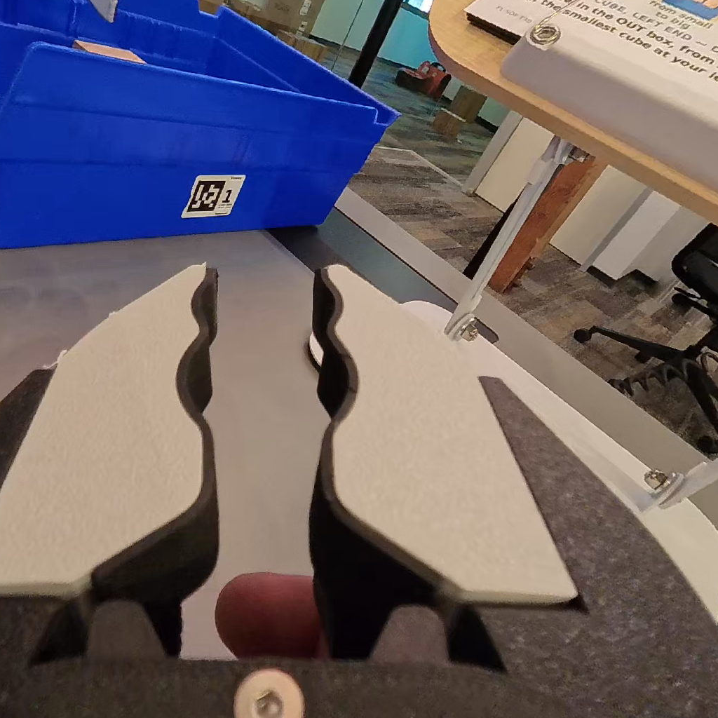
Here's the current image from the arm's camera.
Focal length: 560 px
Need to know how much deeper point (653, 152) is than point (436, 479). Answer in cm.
15.8cm.
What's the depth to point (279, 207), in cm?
39.0cm.
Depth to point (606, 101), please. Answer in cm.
23.5cm.
